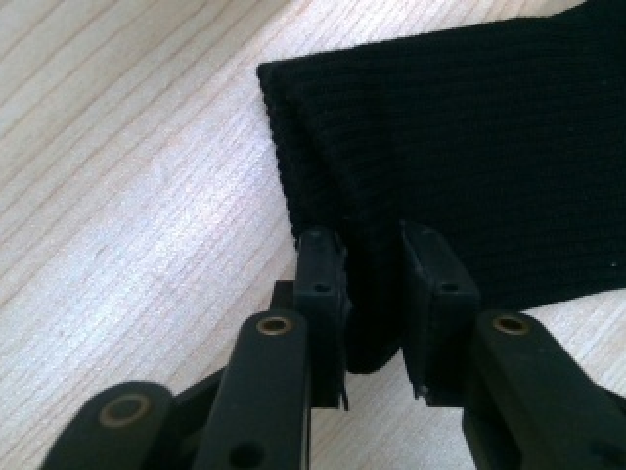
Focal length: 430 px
How far away does the ribbed sock at column 517, row 145 sit from the point where this was shot in cm? 9.7 centimeters.
Does the surface at column 390, row 241 or the surface at column 155, row 120 sit farther from the camera? The surface at column 155, row 120.
Tell me the distance from the viewpoint to the surface at column 482, row 420. (Unit: cm) 6.8 centimeters.
distance from the ribbed sock at column 517, row 145 to the surface at column 482, row 420 in cm? 6.2 centimeters.
Tell me how far into the scene the surface at column 145, row 347 sits, measured from the camera. (Unit: cm) 11.2 centimeters.
